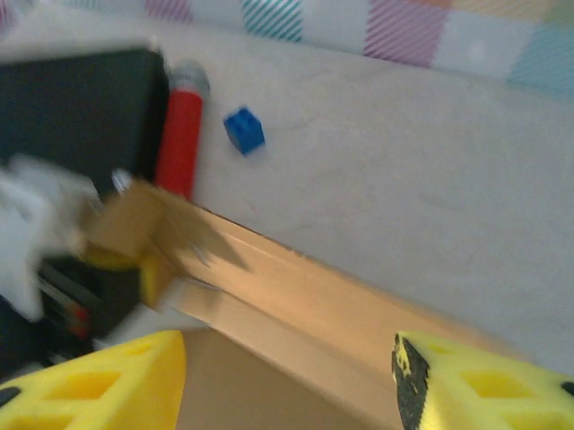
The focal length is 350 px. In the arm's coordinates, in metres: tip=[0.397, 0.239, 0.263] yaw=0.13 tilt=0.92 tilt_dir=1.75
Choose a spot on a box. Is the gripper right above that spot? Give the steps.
Box: pixel (300, 360)
Spot straight below the gripper: (306, 378)
Error right in the picture ≈ -0.005 m
Error up in the picture ≈ 0.015 m
Picture right, in the arm's axes = (cos(yaw), sin(yaw)) = (cos(0.13), sin(0.13)) = (0.992, 0.130)
Picture up, in the arm's axes = (-sin(yaw), cos(yaw)) = (-0.130, 0.992)
Move = error right × picture right + error up × picture up = -0.005 × (0.992, 0.130) + 0.015 × (-0.130, 0.992) = (-0.007, 0.014) m
New position = tip + move = (0.397, 0.239) + (-0.007, 0.014) = (0.390, 0.253) m
Distance to move = √((-0.007)² + 0.014²) = 0.016 m
Lined up (within 0.02 m)? 0.016 < 0.02, so yes
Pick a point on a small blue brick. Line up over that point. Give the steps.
Small blue brick: pixel (244, 127)
Spot straight below the gripper: (306, 378)
Error right in the picture ≈ -0.059 m
Error up in the picture ≈ 0.251 m
Picture right, in the arm's axes = (cos(yaw), sin(yaw)) = (cos(0.13), sin(0.13)) = (0.992, 0.130)
Picture up, in the arm's axes = (-sin(yaw), cos(yaw)) = (-0.130, 0.992)
Move = error right × picture right + error up × picture up = -0.059 × (0.992, 0.130) + 0.251 × (-0.130, 0.992) = (-0.091, 0.241) m
New position = tip + move = (0.397, 0.239) + (-0.091, 0.241) = (0.306, 0.480) m
Distance to move = √((-0.091)² + 0.241²) = 0.258 m
Lined up before moving (within 0.02 m)? 0.258 ≥ 0.02, so no
